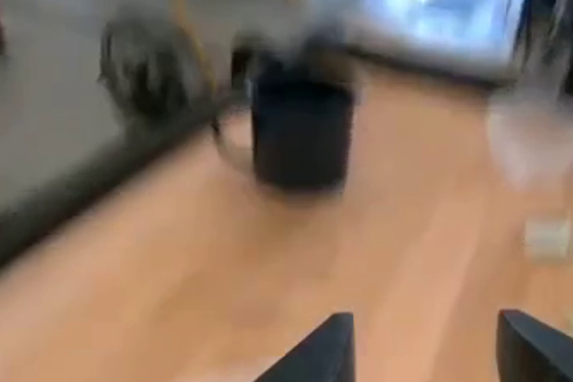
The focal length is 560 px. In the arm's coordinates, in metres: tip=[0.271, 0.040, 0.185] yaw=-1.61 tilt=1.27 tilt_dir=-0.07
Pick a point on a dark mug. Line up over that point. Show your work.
Dark mug: at (301, 83)
Spot straight below the gripper: below the picture
Gap right in the picture ≈ -0.064 m
Gap up in the picture ≈ 0.414 m
Picture right, in the arm's axes = (cos(yaw), sin(yaw)) = (cos(-1.61), sin(-1.61)) = (-0.039, -0.999)
Picture up, in the arm's axes = (-sin(yaw), cos(yaw)) = (0.999, -0.039)
Move = gap right * picture right + gap up * picture up = -0.064 * (-0.039, -0.999) + 0.414 * (0.999, -0.039) = (0.416, 0.048) m
New position = tip + move = (0.271, 0.040) + (0.416, 0.048) = (0.687, 0.088) m
Distance to move = sqrt(0.416^2 + 0.048^2) = 0.419 m
Lined up already (within 0.02 m)? 0.419 >= 0.02, so no
